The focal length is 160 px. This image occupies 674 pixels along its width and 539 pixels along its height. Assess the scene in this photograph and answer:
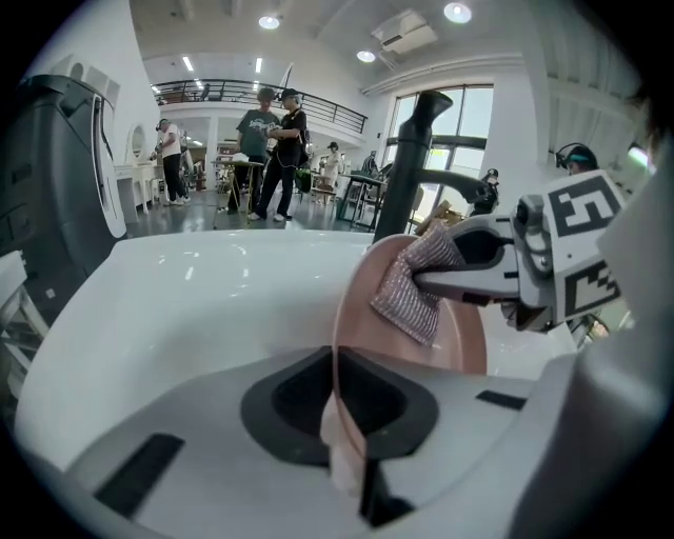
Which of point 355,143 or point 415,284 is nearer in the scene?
point 415,284

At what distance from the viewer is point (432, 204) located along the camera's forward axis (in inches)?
147.98

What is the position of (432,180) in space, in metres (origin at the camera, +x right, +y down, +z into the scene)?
(0.110, -0.101, 0.150)

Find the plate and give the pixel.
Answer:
(421,353)

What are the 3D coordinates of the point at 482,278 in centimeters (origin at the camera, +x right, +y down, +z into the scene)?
(12.0, 0.8, 10.1)

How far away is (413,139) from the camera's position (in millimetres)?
142

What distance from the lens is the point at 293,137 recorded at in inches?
54.27

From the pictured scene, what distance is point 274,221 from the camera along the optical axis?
188.5cm

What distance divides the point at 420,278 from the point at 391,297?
36mm

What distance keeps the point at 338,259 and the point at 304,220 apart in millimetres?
2155

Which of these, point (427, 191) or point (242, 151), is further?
point (427, 191)

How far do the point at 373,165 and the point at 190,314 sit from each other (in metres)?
2.69

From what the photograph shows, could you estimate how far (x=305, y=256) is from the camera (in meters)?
0.18

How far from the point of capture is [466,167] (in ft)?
9.24

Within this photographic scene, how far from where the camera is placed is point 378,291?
0.15 meters

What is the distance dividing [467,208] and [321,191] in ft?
10.96

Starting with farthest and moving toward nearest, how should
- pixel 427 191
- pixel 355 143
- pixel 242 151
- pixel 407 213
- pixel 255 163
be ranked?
pixel 355 143, pixel 427 191, pixel 242 151, pixel 255 163, pixel 407 213

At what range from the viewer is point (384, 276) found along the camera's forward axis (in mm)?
154
